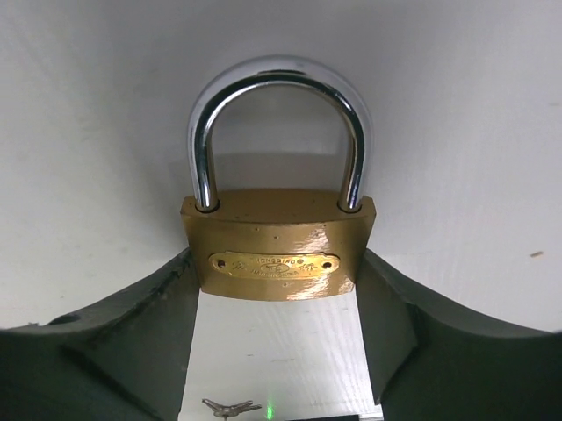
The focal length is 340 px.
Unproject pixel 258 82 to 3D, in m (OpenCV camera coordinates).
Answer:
(-0.006, -0.034, 0.088)

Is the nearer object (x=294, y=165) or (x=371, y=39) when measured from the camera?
(x=371, y=39)

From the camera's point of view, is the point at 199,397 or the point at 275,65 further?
the point at 199,397

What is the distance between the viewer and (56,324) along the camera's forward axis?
0.066m

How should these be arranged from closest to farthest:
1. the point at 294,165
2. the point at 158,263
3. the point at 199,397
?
the point at 294,165
the point at 158,263
the point at 199,397

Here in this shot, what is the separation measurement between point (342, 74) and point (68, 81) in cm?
7.4

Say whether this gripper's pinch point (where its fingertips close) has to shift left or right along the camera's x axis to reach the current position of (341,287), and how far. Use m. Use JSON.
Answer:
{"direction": "right", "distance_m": 0.024}

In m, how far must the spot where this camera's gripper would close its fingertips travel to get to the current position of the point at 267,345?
0.100

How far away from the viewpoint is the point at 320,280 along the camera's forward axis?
0.128 meters

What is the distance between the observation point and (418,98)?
9.8cm

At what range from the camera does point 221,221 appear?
4.47 inches

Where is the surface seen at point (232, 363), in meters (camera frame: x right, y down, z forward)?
(-0.036, 0.108, 0.243)

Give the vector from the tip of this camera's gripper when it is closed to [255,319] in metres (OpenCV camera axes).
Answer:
(-0.014, 0.044, 0.046)

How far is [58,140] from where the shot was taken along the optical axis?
10.5 centimetres

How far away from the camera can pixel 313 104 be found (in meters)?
0.099

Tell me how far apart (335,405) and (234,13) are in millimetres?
352

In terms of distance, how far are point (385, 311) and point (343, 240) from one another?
0.029 m

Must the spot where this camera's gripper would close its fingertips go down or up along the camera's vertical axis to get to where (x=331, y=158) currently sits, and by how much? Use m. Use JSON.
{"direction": "up", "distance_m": 0.036}

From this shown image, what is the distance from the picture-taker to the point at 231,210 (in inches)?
4.57

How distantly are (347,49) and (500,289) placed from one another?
157 millimetres

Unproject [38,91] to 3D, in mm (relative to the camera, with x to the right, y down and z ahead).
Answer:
(-67, -34, 93)

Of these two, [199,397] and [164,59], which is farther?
[199,397]

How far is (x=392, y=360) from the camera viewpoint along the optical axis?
0.306 ft

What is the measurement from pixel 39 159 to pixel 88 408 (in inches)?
3.29

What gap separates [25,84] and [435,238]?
152 mm

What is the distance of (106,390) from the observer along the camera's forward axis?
65 millimetres

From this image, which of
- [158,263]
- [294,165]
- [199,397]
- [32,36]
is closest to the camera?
[32,36]
